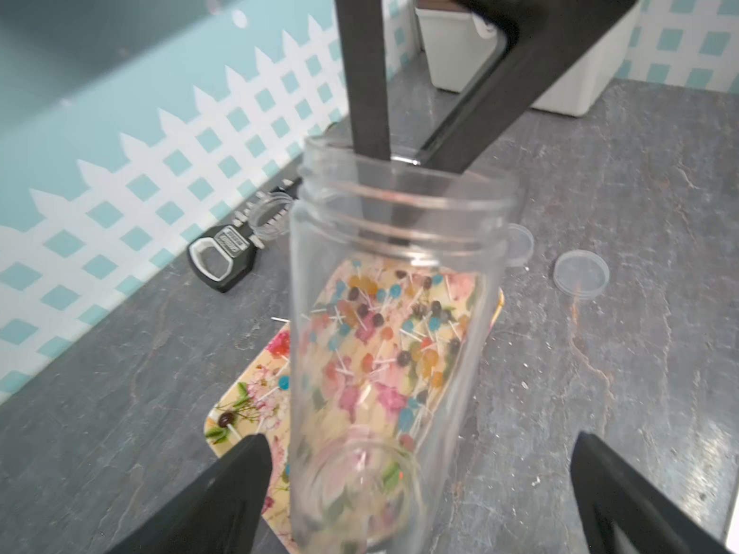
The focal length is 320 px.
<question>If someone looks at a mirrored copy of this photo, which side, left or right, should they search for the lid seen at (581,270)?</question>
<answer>Left</answer>
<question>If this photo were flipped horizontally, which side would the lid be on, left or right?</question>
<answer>Left</answer>
